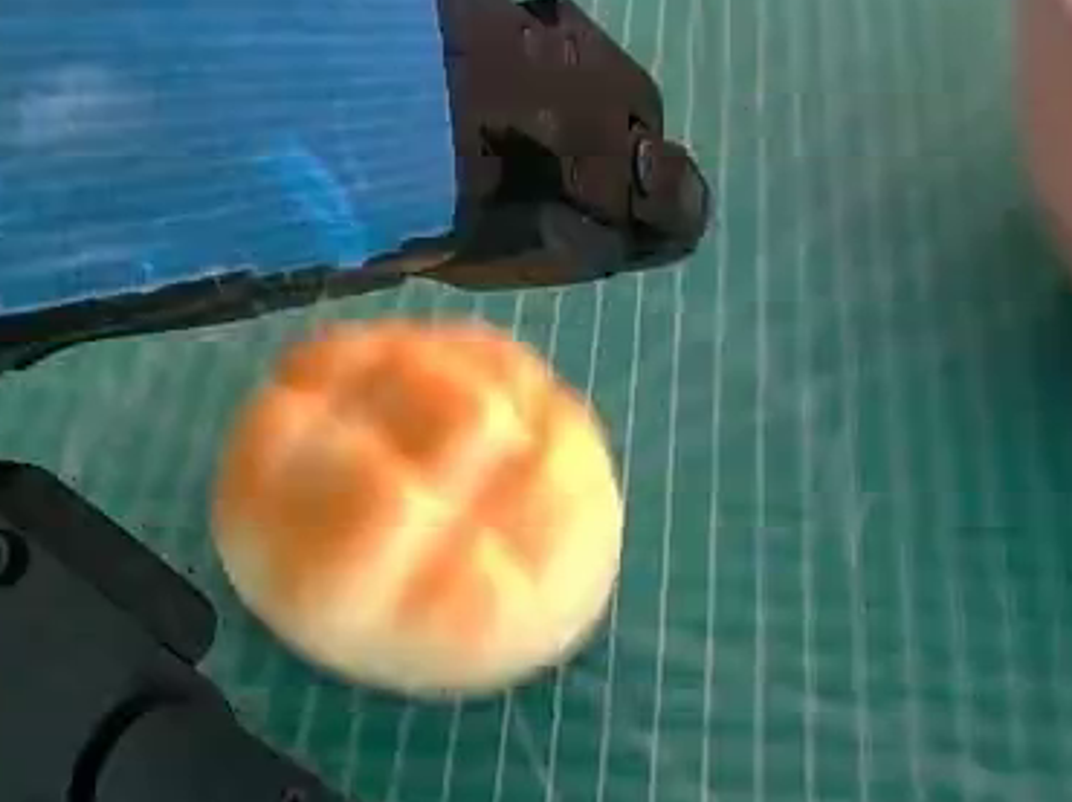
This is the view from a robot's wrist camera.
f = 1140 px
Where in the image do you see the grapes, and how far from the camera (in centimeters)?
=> not in the image
Would a 20 cm slot accommodate the bun located at (418, 511) widthwise?
=> yep
